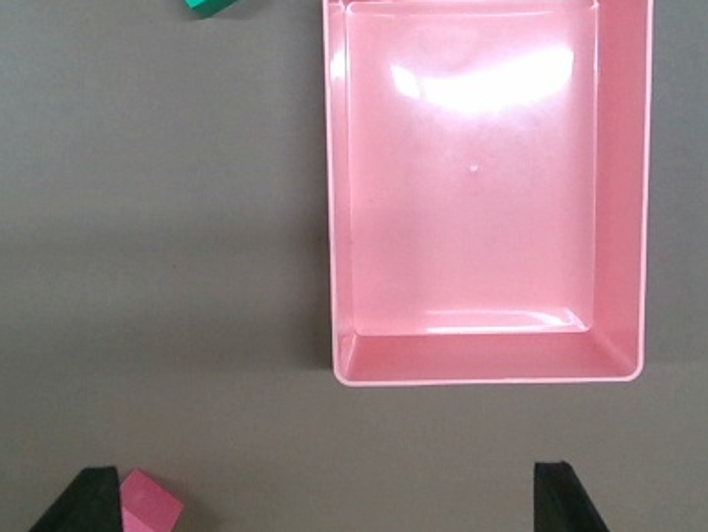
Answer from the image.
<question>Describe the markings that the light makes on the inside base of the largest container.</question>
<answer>Bright white glare patches</answer>
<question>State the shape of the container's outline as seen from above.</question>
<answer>It is a rectangle with rounded corners.</answer>
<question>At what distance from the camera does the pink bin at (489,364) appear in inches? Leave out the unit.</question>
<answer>23.0</answer>
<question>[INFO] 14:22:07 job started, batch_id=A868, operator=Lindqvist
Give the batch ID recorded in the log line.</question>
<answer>The batch ID is A868.</answer>
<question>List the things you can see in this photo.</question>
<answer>A pink tray, a pink block, part of a green object and two black gripper fingers are in view on a grey surface.</answer>
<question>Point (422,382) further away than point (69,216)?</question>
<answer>no</answer>
